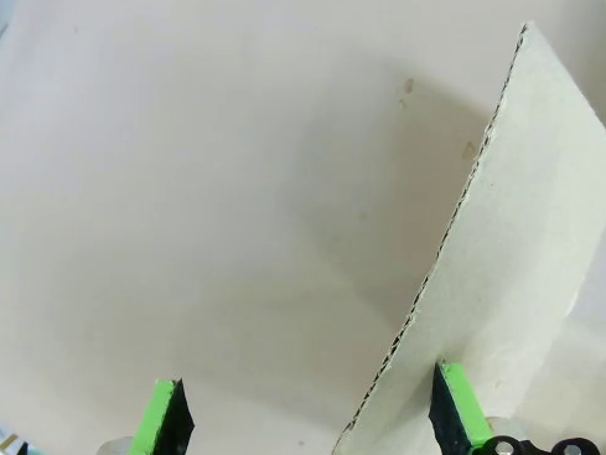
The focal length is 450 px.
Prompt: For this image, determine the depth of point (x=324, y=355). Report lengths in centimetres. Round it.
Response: 32 centimetres.

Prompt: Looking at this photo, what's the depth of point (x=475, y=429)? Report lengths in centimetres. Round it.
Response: Close to 11 centimetres.

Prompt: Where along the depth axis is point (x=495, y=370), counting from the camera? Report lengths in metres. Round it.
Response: Around 0.17 metres.

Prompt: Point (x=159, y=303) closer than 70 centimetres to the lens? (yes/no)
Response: Yes

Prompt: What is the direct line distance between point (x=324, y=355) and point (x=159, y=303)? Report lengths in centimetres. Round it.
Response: I'd say 13 centimetres.

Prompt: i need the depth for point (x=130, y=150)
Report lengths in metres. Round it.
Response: That's 0.30 metres.

